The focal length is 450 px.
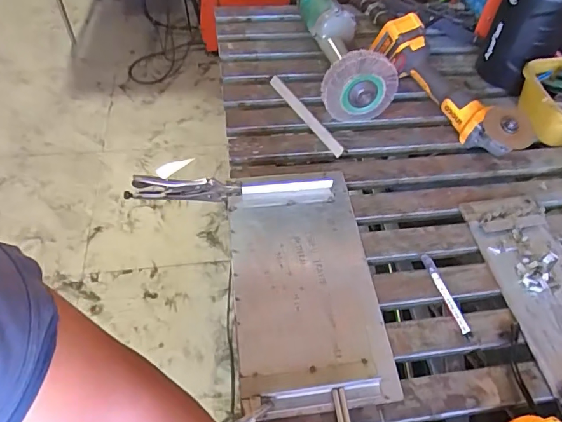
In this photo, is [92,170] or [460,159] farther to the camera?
[92,170]

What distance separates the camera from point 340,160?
2.584 feet

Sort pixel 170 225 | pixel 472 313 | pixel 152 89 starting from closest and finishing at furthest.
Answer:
pixel 472 313 < pixel 170 225 < pixel 152 89

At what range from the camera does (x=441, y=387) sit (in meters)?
0.566

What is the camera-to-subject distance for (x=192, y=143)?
77.83 inches

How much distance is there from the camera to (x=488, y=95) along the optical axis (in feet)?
2.919

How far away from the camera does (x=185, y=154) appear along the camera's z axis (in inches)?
78.96

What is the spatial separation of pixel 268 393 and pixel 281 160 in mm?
407

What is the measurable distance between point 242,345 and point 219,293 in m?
1.008

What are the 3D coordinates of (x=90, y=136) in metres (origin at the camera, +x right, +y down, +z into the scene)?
(-0.867, -0.338, 2.068)

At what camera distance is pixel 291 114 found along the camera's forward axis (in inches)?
34.08

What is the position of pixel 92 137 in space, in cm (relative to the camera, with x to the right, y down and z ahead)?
(-85.8, -33.5, 206.6)

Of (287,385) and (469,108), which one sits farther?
(469,108)

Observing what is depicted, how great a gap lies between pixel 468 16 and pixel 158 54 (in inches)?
69.07

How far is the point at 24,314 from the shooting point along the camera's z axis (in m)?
0.261

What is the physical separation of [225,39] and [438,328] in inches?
29.97

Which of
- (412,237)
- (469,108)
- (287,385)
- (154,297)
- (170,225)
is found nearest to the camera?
(287,385)

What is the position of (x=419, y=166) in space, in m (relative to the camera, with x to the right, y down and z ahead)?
(0.242, -0.077, 0.769)

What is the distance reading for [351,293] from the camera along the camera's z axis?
0.629 m

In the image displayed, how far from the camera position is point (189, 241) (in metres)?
1.710

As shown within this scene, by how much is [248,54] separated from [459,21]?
0.480 metres

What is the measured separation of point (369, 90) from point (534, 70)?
12.62 inches

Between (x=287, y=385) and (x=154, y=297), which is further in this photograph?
(x=154, y=297)
